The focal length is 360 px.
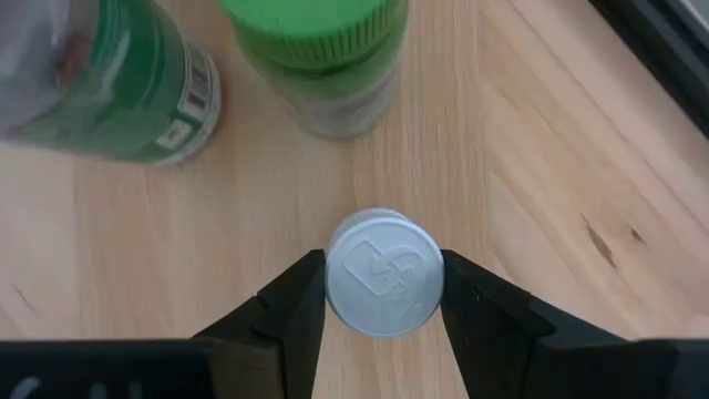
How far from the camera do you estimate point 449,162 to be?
0.537 ft

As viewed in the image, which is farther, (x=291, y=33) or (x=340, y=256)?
(x=340, y=256)

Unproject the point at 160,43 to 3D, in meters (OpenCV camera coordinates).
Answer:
(-0.060, -0.050, 0.111)

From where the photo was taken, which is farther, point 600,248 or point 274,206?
point 600,248

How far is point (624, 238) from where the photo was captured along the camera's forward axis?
0.201 m

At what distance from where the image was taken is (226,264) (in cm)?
16.7

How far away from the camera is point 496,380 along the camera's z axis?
7.1 cm

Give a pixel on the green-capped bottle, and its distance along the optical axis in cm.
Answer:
[325, 50], 7.7 cm

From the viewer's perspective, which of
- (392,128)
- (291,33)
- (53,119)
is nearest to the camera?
(291,33)

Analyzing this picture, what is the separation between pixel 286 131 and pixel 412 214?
7.0 centimetres

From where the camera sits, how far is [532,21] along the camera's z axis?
205mm

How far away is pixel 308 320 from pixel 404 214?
0.312 feet

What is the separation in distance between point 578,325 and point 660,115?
8.12 inches

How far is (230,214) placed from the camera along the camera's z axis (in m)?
0.168

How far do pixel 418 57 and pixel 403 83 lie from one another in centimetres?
1.4

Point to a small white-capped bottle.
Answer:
(383, 275)

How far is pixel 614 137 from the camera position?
0.202 meters

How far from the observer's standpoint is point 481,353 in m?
0.077

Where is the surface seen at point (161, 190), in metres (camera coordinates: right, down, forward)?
(-0.091, -0.006, 0.169)
